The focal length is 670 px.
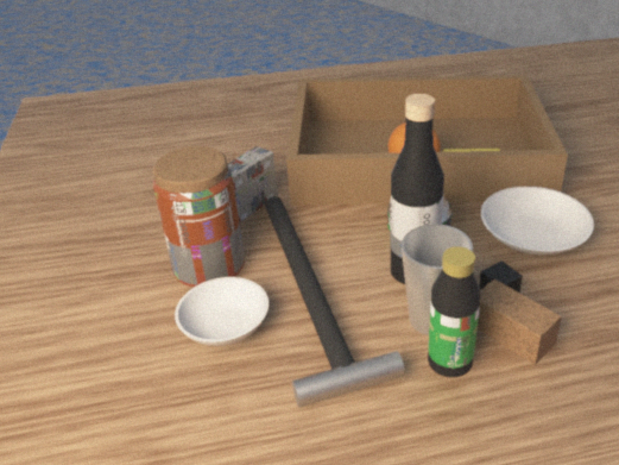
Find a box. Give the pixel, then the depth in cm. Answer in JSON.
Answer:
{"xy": [253, 180], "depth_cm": 91.7}

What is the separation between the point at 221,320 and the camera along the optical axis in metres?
0.77

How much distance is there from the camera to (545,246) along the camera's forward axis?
0.84 m

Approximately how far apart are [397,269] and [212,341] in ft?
0.76

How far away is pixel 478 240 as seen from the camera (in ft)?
2.83

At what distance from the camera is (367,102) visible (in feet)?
3.67

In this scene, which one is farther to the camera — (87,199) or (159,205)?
(87,199)

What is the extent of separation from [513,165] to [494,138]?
183mm

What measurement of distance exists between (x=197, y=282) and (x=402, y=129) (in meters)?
0.37

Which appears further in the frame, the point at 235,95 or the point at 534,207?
the point at 235,95

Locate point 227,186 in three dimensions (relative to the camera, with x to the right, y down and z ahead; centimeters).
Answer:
(-9.1, -5.2, 76.1)

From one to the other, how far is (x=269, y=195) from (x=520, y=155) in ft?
1.16

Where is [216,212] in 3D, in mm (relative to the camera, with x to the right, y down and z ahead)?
(-103, -23, 762)

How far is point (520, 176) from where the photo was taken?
90.2 centimetres

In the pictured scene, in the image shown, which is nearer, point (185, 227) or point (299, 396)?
point (299, 396)

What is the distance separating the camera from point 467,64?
51.50 inches

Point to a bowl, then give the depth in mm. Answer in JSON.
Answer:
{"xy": [221, 310], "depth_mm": 786}

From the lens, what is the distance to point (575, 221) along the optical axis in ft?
2.81

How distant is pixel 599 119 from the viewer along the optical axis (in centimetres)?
110.1

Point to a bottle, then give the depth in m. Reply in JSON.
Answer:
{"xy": [454, 314], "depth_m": 0.634}
